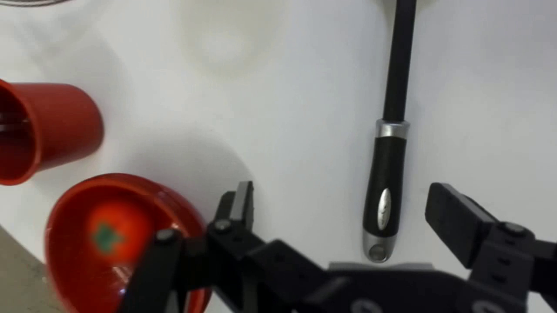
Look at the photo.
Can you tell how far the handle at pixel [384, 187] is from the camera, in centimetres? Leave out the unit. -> 25.8
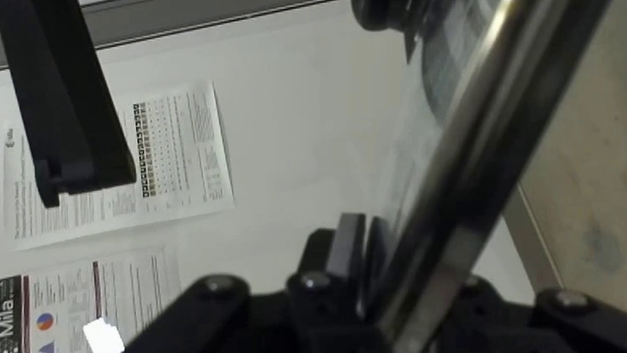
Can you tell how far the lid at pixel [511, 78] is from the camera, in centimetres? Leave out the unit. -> 8.9
